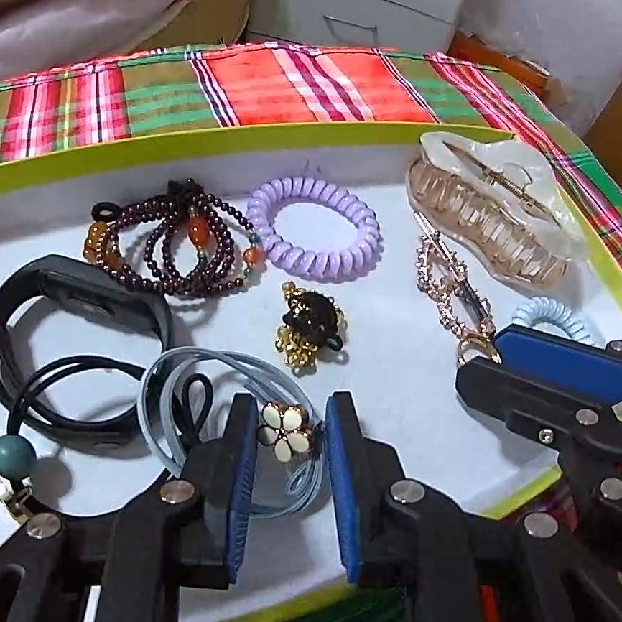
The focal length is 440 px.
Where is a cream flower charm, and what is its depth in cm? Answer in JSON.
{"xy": [286, 432], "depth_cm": 11.8}
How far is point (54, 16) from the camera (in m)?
0.34
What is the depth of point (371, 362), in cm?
14.8
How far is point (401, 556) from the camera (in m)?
0.07
